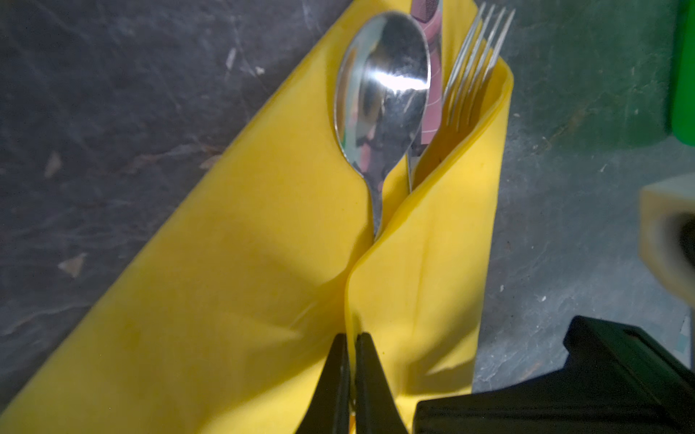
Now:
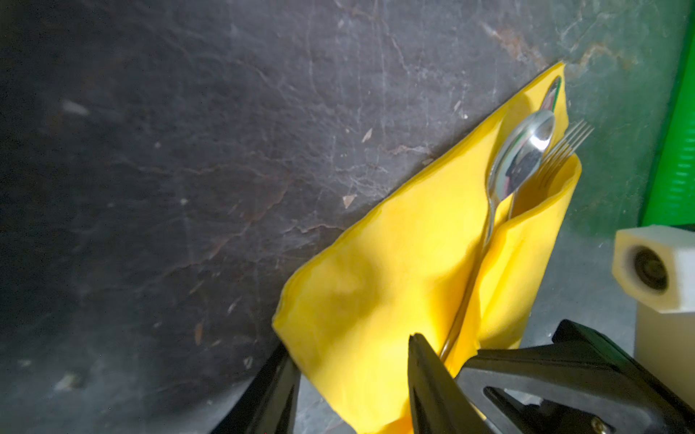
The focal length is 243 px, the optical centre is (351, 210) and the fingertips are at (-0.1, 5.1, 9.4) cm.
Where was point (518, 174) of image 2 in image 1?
[383, 135]
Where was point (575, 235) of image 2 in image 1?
[553, 169]
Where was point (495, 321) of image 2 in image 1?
[429, 330]
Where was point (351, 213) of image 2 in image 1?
[91, 280]
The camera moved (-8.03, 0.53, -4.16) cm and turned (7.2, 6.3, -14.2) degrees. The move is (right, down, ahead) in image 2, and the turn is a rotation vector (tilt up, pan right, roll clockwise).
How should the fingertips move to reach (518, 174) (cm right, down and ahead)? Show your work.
In image 1: (383, 135)
Lens distortion: small
Corrected for the turn = (383, 135) rotated by (-7.2, -6.3, 14.2) degrees = (369, 174)
Disparity in x = 369 - 518 = -149 px
Pixels from centre = 369 - 351 = 18 px
Depth = (focal length · move right - pixels from centre · move ahead) / disparity = (243 · (-8.03) - 18 · (-4.16)) / (-149) = (-1951.29 - (-74.88)) / (-149) = -1876.41 / (-149) = 12.6 cm
Right of the camera ≈ 8.7 cm
Down from the camera ≈ -1.7 cm
From the fingertips = (right, down, depth) - fingertips = (8.7, -1.7, 12.6) - (-0.1, 5.1, 9.4) = (8.8, -6.8, 3.2) cm
Between the fingers? no
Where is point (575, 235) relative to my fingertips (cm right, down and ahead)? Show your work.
In image 1: (553, 169)
Lens distortion: small
Corrected for the turn = (553, 169) rotated by (-7.2, -6.3, 14.2) degrees = (511, 245)
Disparity in x = 511 - 575 = -64 px
Pixels from centre = 511 - 351 = 160 px
Depth = (focal length · move right - pixels from centre · move ahead) / disparity = (243 · (-8.03) - 160 · (-4.16)) / (-64) = (-1951.29 - (-665.6)) / (-64) = -1285.69 / (-64) = 20.1 cm
Right of the camera = (x - centre x) · depth / focal length = (575 - 351) · 20.1 / 243 = 18.5 cm
Down from the camera = (y - centre y) · depth / focal length = (235 - 210) · 20.1 / 243 = 2.1 cm
From the fingertips = (right, down, depth) - fingertips = (18.5, 2.1, 20.1) - (-0.1, 5.1, 9.4) = (18.6, -3.0, 10.7) cm
Between the fingers? no
